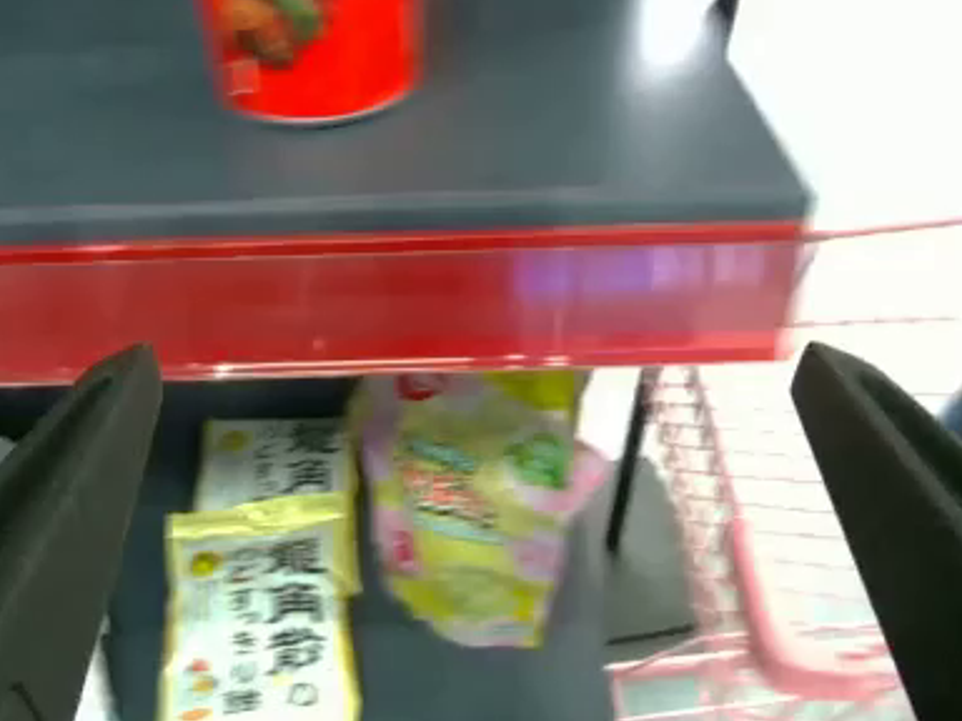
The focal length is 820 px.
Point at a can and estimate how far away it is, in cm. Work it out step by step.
Location: (309, 13)
Opposite edges: (209, 37), (422, 37)
Size in pixels = 422 - 209 = 213 px
Real size: about 6.2 cm
Depth = focal length * real size / size in pixels = 820 * 6.2 / 213 = 23.9 cm
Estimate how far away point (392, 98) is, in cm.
24.6
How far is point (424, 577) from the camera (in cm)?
52.1
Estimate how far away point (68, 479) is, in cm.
9.7
